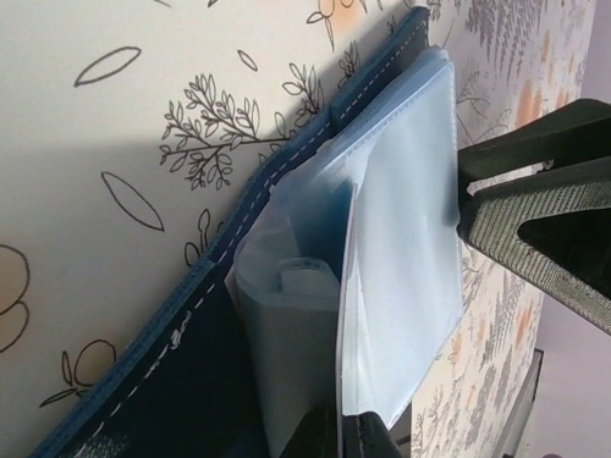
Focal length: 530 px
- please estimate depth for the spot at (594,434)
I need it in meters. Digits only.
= 0.700
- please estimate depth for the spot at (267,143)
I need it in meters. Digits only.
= 0.100
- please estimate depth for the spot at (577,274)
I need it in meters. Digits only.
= 0.157
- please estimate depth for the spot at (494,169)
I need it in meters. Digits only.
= 0.174
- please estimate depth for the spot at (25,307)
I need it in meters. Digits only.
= 0.065
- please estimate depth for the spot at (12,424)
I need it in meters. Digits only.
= 0.066
